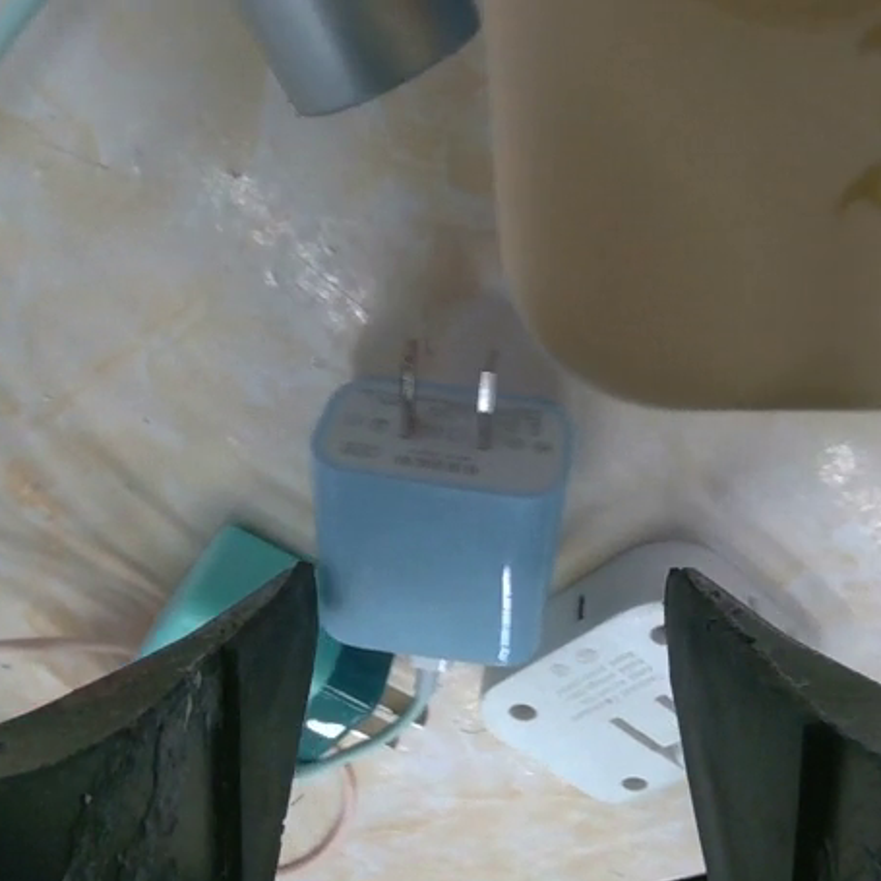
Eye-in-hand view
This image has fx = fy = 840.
Question: I need to center on the white power strip at (577, 707). Shift left or right?
1) left
2) right
Answer: 2

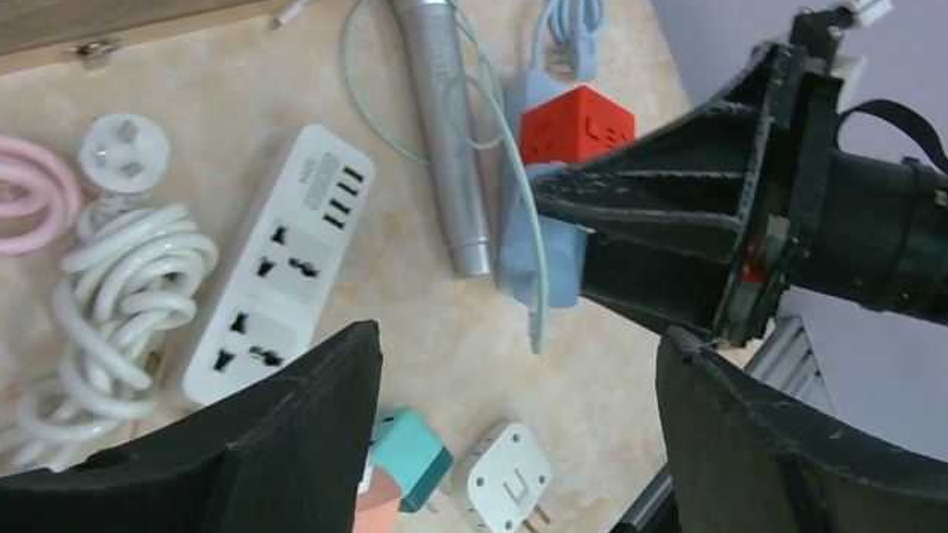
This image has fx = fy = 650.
Question: I need to center on the white power strip at (251, 326). Shift left or right?
1) left
2) right
Answer: 1

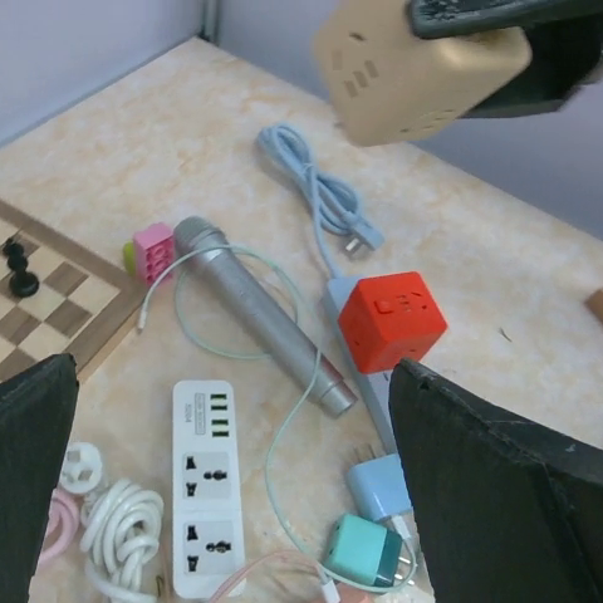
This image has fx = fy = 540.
Question: I need to center on the cube at (390, 320). Shift left or right?
1) left
2) right
Answer: 2

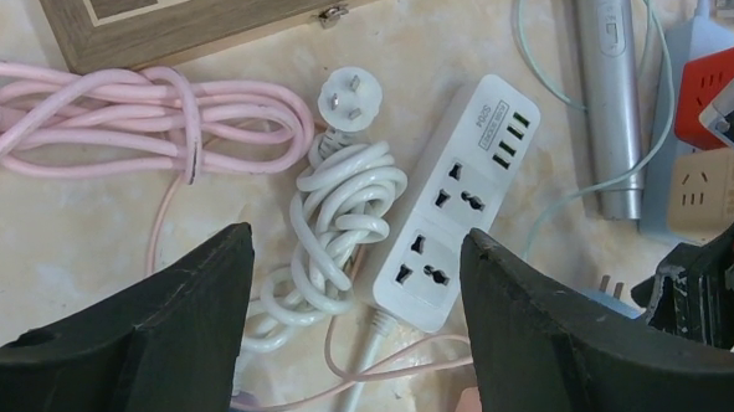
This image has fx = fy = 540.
Question: I need to center on the white power strip at (461, 179). Shift left or right?
1) right
2) left
Answer: 1

